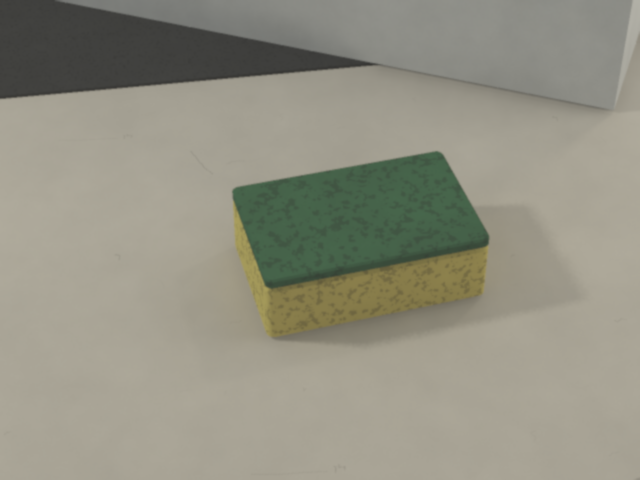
**Question:** Give me the difference in range between the spot at pixel (473, 111) and the spot at pixel (247, 224), the first being farther. (Unit: millimeters) Just the number.
**Answer:** 137

**Question:** From where this photo was taken, how far away is the spot at pixel (613, 12) (millimeters)? Just the number.
**Answer:** 776

**Question:** Please compute the straight-line distance between the spot at pixel (613, 12) and the sponge at (358, 242). (Unit: millimeters) Just the number.
**Answer:** 220

**Question:** Depth comparison between the sponge at (358, 242) and the spot at pixel (436, 10): which is farther?
**Answer:** spot at pixel (436, 10)

**Question:** Find the real distance, not the image one, between the spot at pixel (434, 171) and the spot at pixel (417, 192). (Unit: millimeters) Just the number.
**Answer:** 20

**Question:** Checking: how far is the spot at pixel (310, 147) from my camera right now (millimeters)? Just the number.
**Answer:** 795

**Question:** Can you tell how far the spot at pixel (434, 171) is from the camera (millimeters)? Just the number.
**Answer:** 714

